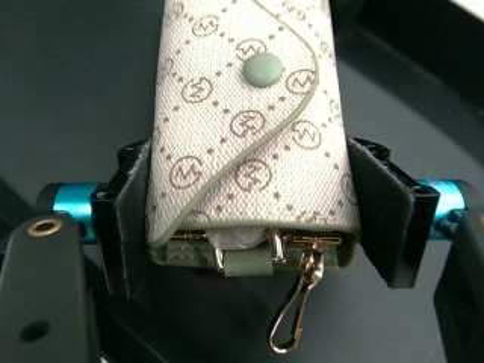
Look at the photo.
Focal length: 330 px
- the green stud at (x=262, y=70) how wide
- 1.1 cm
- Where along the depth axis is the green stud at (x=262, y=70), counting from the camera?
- 9.2 cm
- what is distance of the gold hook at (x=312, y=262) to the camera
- 8.5 cm
